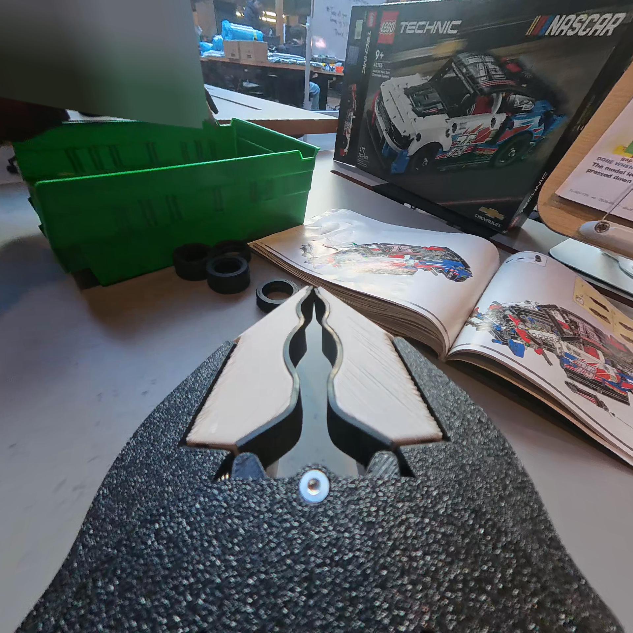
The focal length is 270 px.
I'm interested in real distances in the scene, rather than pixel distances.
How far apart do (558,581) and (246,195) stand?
0.341m

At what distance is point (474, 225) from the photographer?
461 millimetres

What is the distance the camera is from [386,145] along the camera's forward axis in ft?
1.842

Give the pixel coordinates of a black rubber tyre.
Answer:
(275, 295)

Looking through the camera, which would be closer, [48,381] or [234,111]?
[48,381]

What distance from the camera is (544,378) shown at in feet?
0.639

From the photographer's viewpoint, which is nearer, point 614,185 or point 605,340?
point 605,340

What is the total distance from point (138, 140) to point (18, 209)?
0.192 m

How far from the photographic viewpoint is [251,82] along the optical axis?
9.104ft

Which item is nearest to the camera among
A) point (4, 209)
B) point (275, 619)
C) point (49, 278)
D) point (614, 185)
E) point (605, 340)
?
point (275, 619)

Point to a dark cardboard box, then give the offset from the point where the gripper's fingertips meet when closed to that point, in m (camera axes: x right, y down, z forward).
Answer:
[479,120], offset (0.255, -0.292, 0.261)

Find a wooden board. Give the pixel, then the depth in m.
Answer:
(553,206), 0.327 m

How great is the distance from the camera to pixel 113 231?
0.790 ft

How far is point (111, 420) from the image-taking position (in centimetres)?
17.5

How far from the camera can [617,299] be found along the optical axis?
326 mm

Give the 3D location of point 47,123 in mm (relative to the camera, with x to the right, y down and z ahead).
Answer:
(-268, -192, 265)

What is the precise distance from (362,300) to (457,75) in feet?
1.424

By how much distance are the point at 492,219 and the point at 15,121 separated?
60.7 centimetres

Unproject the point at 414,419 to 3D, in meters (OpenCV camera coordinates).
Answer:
(0.025, 0.027, 0.069)

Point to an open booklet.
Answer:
(411, 274)

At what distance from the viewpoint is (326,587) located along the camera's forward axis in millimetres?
40
